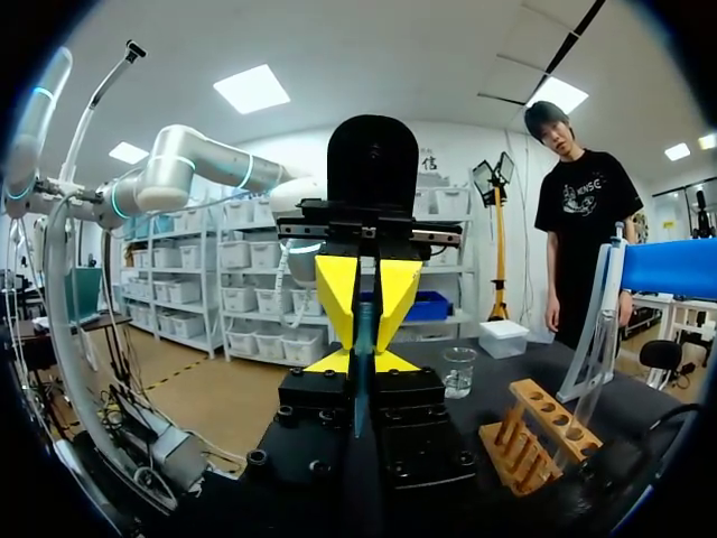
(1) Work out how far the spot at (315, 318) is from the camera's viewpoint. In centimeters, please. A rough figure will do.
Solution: 192 cm from the camera.
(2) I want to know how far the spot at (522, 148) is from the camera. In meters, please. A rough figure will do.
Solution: About 2.21 m from the camera.
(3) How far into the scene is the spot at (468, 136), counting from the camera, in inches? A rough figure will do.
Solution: Approximately 90 in.
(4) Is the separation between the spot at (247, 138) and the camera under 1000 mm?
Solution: No
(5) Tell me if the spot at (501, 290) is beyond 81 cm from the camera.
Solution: Yes
